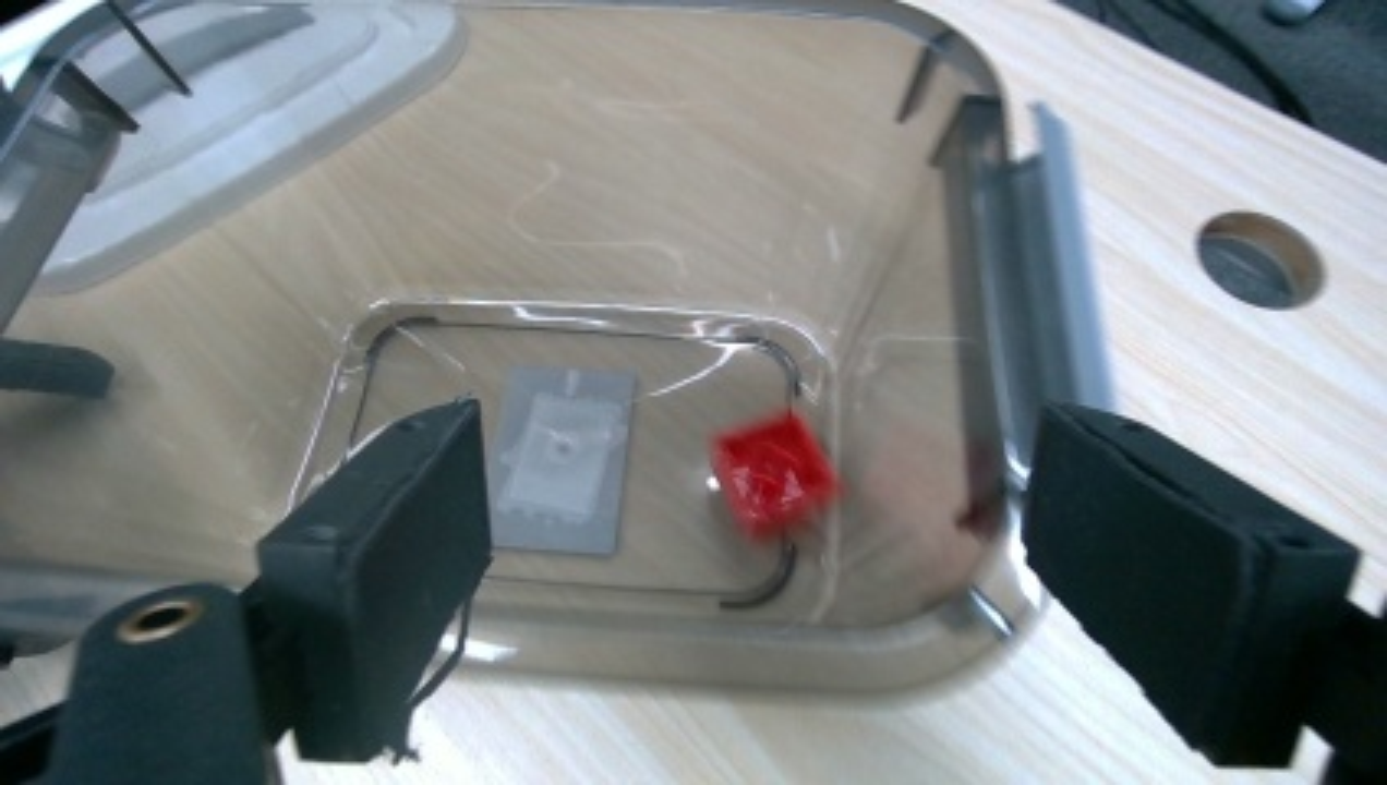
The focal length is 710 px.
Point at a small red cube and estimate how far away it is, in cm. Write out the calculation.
Position in the image: (773, 469)
Opposite edges: (749, 424), (800, 526)
Apparent span = √((800 − 749)² + (526 − 424)²) = 114 px
True span ≈ 4.0 cm
Distance from the camera = focal length × true span / apparent span = 710 × 4.0 / 114 = 24.9 cm
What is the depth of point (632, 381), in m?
0.276
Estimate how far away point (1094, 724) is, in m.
0.223
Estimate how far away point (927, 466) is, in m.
0.162
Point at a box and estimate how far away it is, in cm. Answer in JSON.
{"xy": [983, 210], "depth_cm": 14.9}
